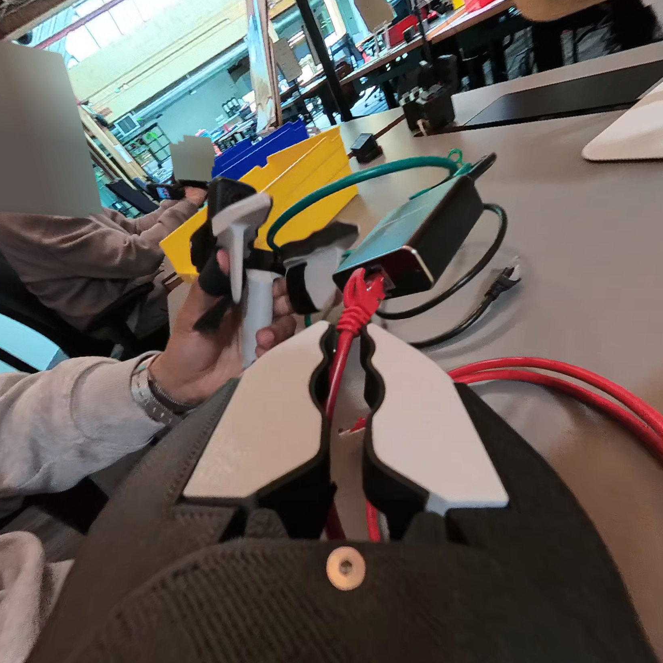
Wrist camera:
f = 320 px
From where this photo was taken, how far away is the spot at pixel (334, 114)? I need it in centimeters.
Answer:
394.7
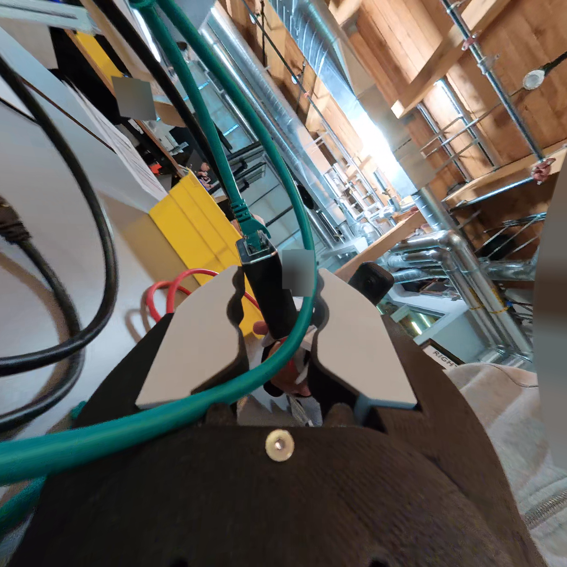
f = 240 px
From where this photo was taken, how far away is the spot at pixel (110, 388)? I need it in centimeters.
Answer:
6.5
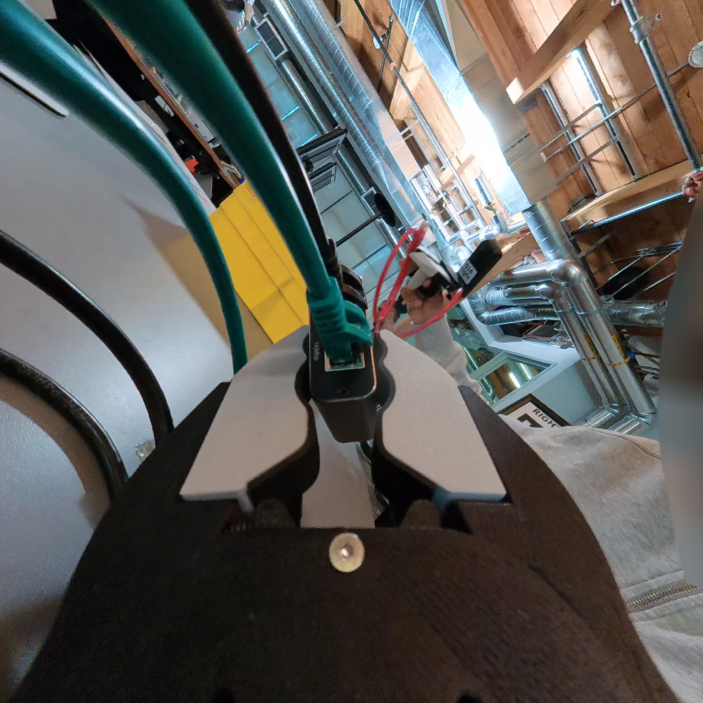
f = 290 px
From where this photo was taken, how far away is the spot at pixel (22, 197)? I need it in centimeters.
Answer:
15.4
